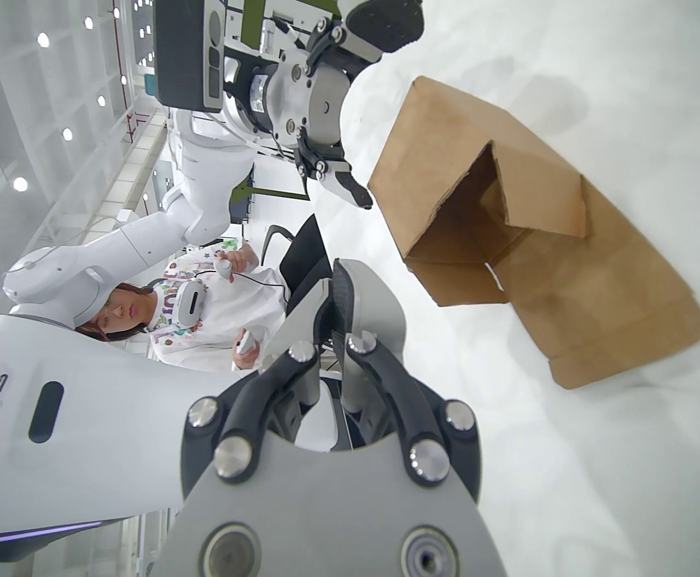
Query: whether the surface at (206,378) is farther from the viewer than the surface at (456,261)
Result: yes
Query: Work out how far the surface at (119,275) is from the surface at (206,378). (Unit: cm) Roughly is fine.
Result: 25
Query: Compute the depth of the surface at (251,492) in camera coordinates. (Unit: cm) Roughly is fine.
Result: 5
